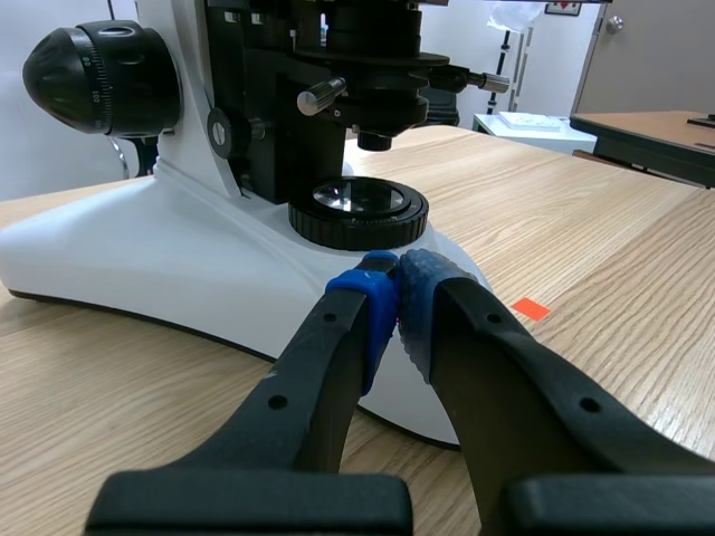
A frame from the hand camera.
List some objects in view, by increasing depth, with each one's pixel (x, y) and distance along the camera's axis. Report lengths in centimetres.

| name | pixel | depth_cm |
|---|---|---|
| white and black microscope | [248, 209] | 21.7 |
| orange tape piece | [527, 307] | 28.7 |
| brown table | [622, 261] | 35.1 |
| brown table | [664, 142] | 75.8 |
| gray door | [648, 55] | 205.2 |

